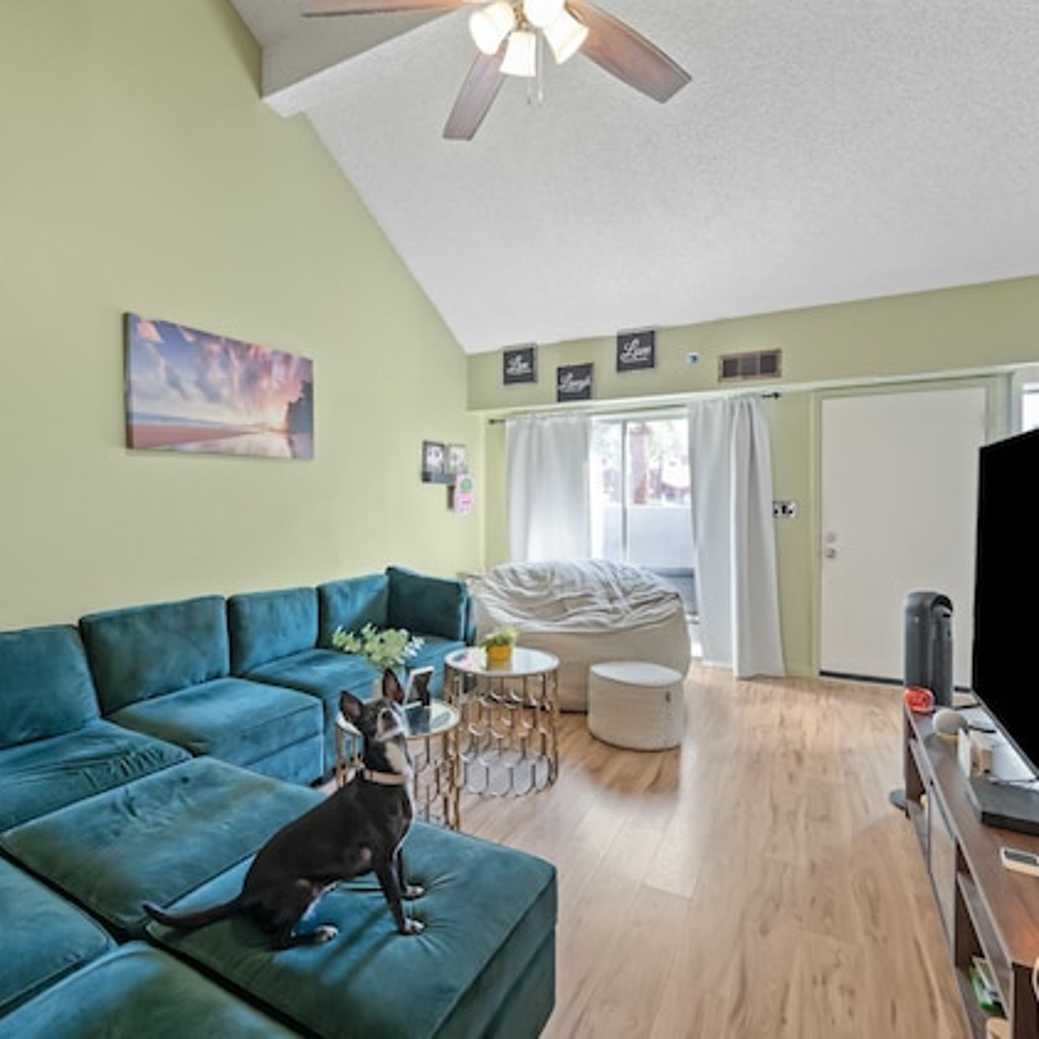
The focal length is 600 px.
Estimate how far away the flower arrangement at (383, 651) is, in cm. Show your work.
Opposite edges: (331, 636), (421, 649)
Physical span ≈ 37.3 cm
Apparent span = √((421 − 331)² + (649 − 636)²) = 91 px
Depth = focal length × physical span ÷ apparent span = 600 × 37.3 ÷ 91 = 245.9 cm
